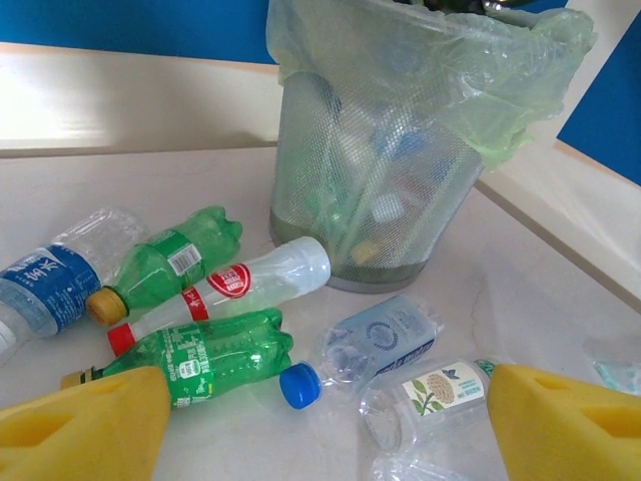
Q1. Please identify which of point column 495, row 135 and point column 229, row 234 is nearest the camera.
A1. point column 495, row 135

Q2. What's the depth to point column 468, row 121 in cm?
A2. 30.8

Q3. Is point column 295, row 124 in excess of 80 cm from the lens?
A3. no

Q4. i need the depth for point column 204, row 454
In cm, please.
A4. 28.3

Q5. Any idea how far point column 287, row 84 is from point column 495, row 135 in cm?
A5. 19.1

